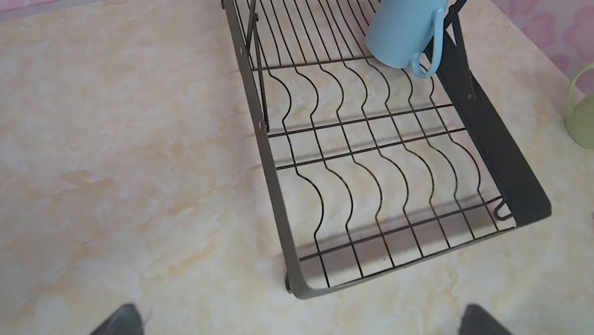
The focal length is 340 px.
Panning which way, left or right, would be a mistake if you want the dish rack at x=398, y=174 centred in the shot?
left
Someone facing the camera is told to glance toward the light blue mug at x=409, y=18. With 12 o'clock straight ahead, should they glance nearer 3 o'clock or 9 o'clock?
9 o'clock
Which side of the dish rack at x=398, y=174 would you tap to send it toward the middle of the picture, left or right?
right
